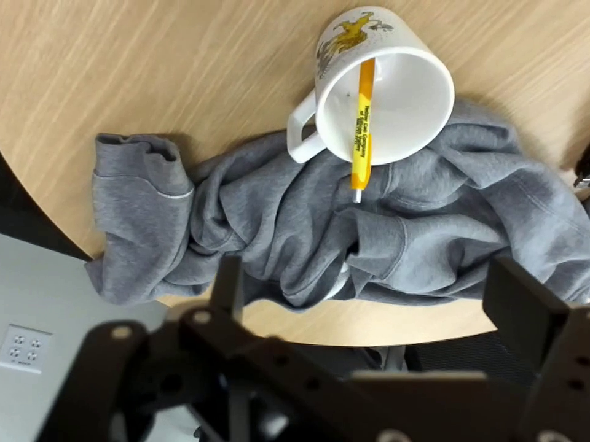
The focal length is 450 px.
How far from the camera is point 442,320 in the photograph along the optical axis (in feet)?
2.336

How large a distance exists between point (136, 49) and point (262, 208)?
0.163 m

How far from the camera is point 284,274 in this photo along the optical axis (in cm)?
44.6

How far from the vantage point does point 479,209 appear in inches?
18.77

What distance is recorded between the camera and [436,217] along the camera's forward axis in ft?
1.406

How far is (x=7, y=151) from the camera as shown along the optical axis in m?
0.408

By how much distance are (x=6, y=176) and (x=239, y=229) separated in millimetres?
1284

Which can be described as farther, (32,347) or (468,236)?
(32,347)

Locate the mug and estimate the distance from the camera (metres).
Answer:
[412, 101], 0.337 metres

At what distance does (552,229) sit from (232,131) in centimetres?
33.3

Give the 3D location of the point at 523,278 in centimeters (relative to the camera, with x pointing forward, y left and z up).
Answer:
(14.1, -7.0, -1.8)

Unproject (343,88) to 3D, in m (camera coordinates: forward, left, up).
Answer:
(0.371, -0.040, 0.109)

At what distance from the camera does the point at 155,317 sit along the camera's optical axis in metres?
1.517

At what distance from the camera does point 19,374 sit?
1219 millimetres

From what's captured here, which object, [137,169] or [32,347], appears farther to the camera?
[32,347]

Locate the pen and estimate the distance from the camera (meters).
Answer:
(362, 129), 0.315 meters

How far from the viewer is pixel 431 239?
45.0cm

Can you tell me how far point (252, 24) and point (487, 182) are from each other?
24.7 cm

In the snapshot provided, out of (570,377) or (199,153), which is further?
(199,153)
